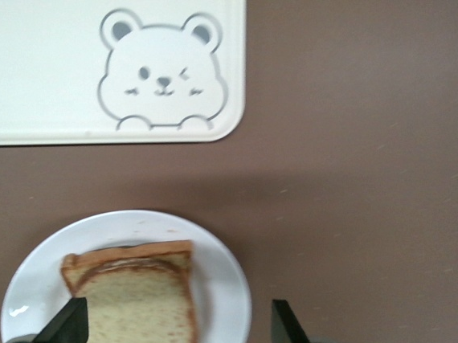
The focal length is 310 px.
With respect to the gripper tips, the lateral displacement of the white plate @ (221, 277) is 1.2 in to the right.
